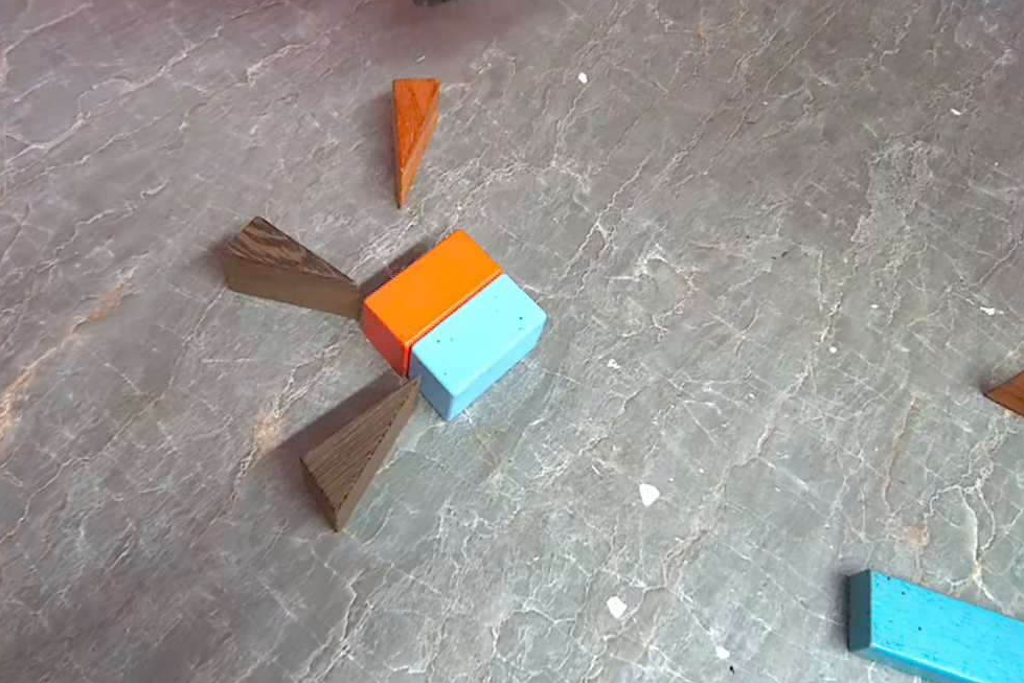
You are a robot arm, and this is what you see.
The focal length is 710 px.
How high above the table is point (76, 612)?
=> Its height is 0.0 cm.
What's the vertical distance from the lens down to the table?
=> It's 29.4 cm up.
